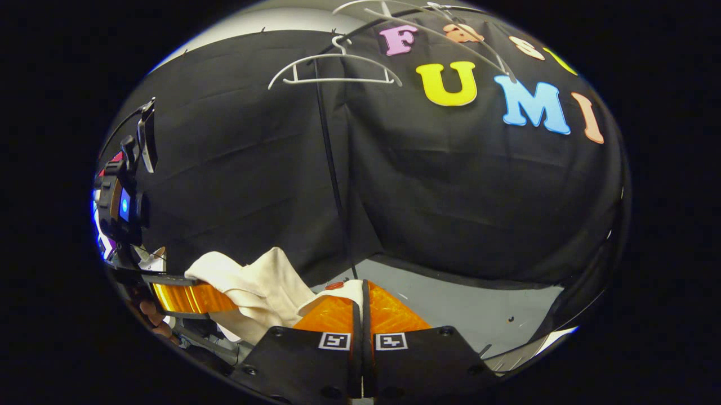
How far is point (351, 230) from where the picture was taken? -> About 51.9 in
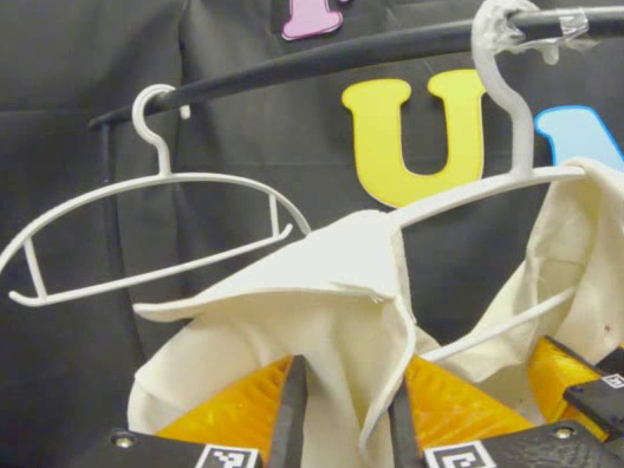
How far is point (259, 59) from where the picture was taken? -> About 37.4 in
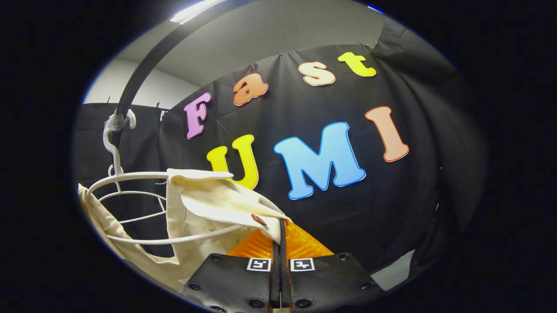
How far is point (345, 70) from where the picture was taken? -> About 21.8 in
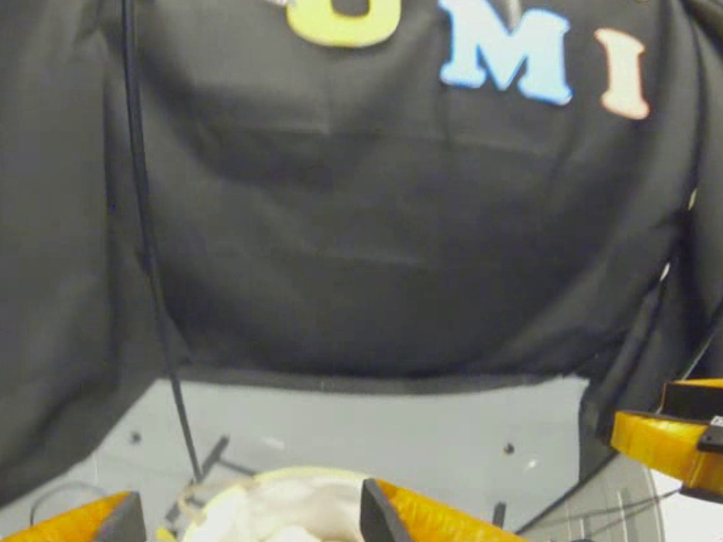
How far is point (11, 302) from where the picture was taken? -> About 28.8 in
